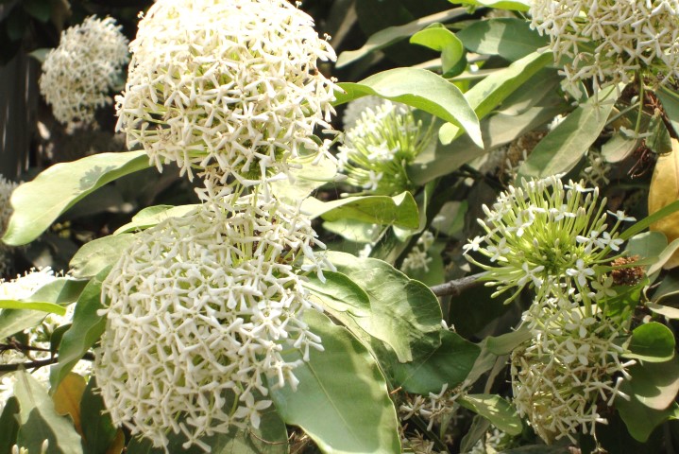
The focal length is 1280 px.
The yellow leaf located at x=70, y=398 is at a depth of 91.1 cm.
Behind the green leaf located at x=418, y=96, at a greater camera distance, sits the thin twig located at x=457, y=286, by 14.2 cm.
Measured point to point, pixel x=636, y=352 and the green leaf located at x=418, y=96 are 22.4 cm apart.
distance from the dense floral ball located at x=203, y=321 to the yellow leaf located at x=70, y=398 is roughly 24.1 cm
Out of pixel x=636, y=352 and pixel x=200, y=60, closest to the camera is pixel x=200, y=60.
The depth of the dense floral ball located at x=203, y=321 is 71.1 cm.
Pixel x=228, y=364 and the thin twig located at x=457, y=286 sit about 25.3 cm from each other.
